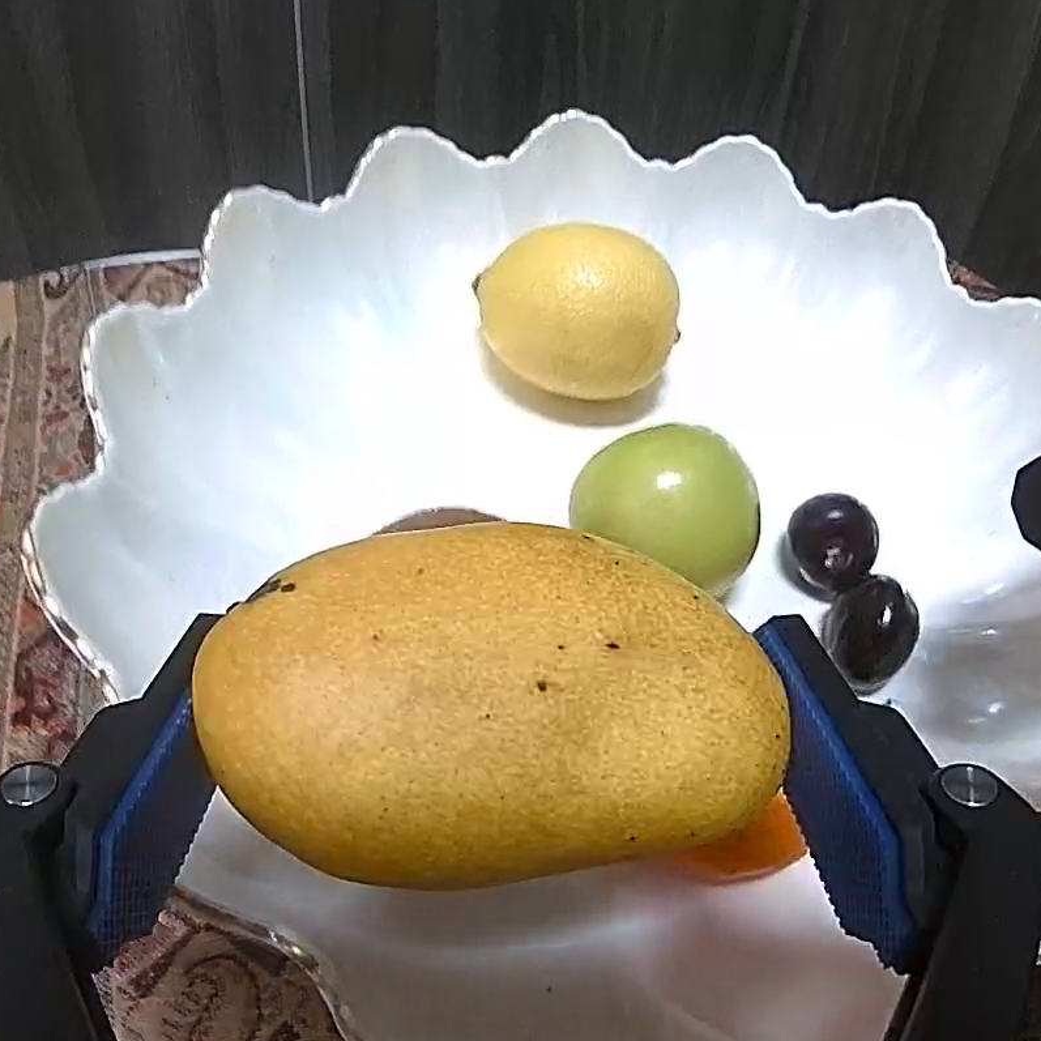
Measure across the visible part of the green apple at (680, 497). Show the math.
Physical span ≈ 4.5 cm
Opposite edges: (594, 455), (759, 536)
Span in the image = √((759 - 594)² + (536 - 455)²) = 184 px
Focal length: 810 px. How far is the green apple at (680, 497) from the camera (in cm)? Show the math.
Depth = focal length × physical span / span in the image = 810 × 4.5 / 184 = 19.8 cm
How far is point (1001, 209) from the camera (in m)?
0.45
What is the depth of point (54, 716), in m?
0.17
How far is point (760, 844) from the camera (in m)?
0.14
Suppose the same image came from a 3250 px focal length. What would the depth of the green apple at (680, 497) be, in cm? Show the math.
Depth = focal length × physical span / span in the image = 3250 × 4.5 / 184 = 79.5 cm
